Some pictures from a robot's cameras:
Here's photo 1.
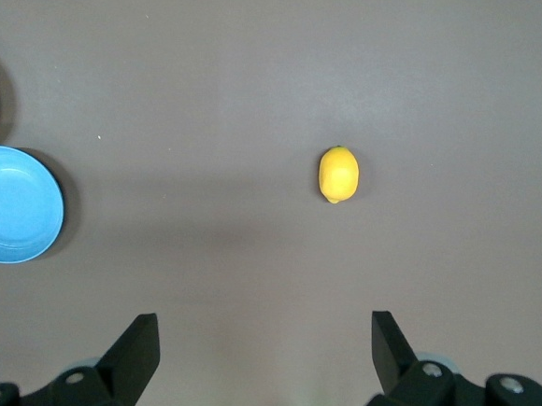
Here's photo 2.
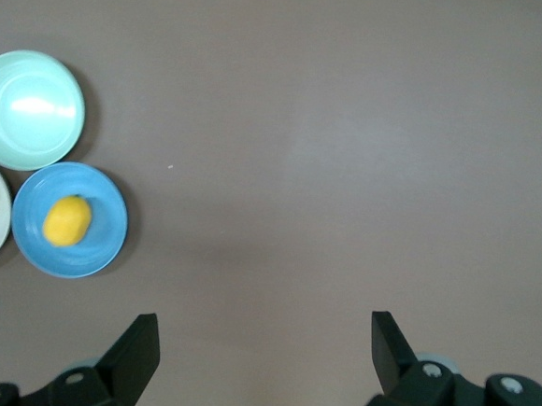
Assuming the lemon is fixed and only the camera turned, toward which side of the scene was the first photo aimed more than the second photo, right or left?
left
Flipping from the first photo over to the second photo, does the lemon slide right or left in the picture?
left
